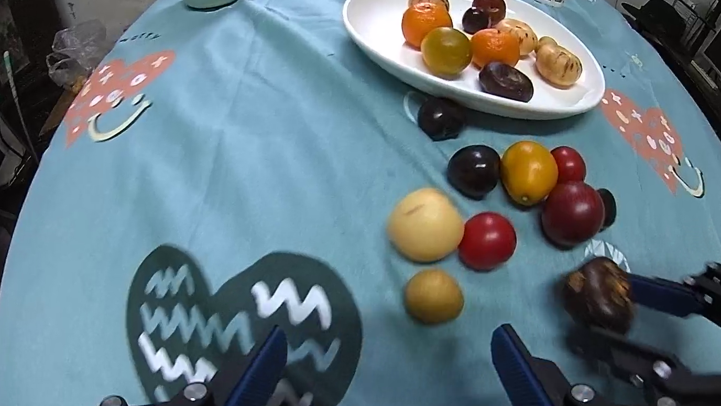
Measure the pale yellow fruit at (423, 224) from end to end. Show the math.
True span ≈ 3.5 cm
Edge pixels: (403, 198), (446, 255)
Span in pixels = √((446 - 403)² + (255 - 198)²) = 71 px
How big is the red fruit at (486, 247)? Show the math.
True span ≈ 3.1 cm
Edge pixels: (480, 270), (497, 213)
Span in pixels = √((497 - 480)² + (270 - 213)²) = 59 px
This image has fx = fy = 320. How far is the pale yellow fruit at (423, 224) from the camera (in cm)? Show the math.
Distance = focal length × true span / span in pixels = 320 × 3.5 / 71 = 15.8 cm
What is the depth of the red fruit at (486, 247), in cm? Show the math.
Distance = focal length × true span / span in pixels = 320 × 3.1 / 59 = 16.8 cm
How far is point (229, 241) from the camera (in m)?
0.16
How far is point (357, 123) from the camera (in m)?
0.21
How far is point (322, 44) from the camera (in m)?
0.25
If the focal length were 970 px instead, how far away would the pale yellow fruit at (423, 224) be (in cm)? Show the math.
Distance = focal length × true span / span in pixels = 970 × 3.5 / 71 = 47.8 cm
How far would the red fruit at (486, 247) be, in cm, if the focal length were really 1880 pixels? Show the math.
Distance = focal length × true span / span in pixels = 1880 × 3.1 / 59 = 98.8 cm
